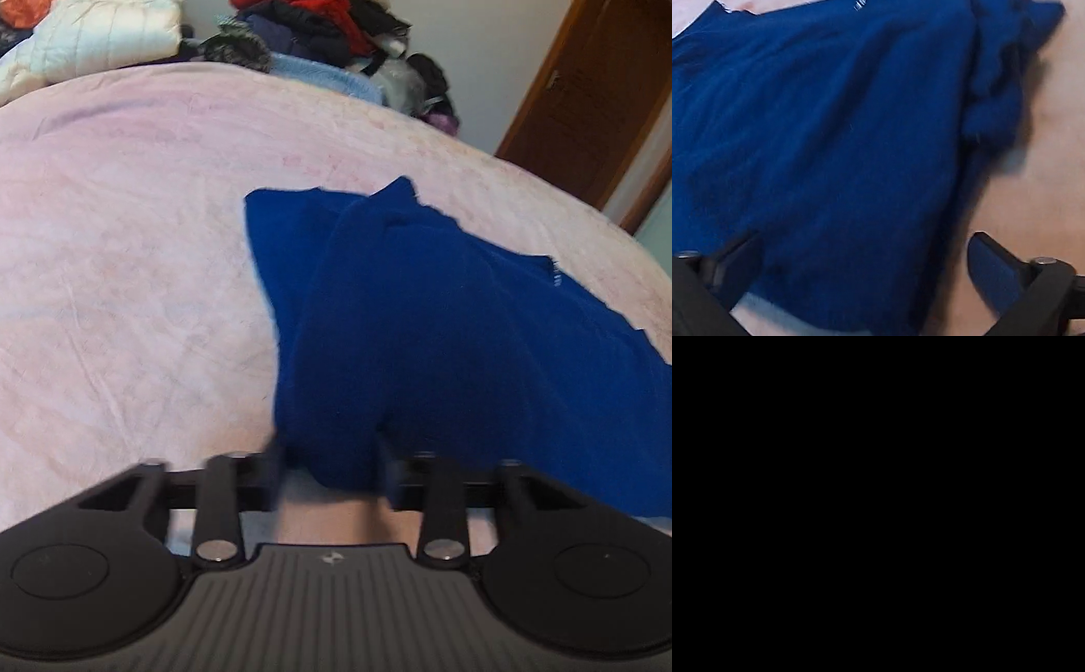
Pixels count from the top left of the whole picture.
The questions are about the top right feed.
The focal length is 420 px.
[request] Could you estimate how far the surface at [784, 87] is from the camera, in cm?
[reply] 23.9
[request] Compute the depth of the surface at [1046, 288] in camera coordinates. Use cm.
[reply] 8.1
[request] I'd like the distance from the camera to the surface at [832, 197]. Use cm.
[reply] 16.6
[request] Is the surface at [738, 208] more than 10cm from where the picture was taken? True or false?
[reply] true
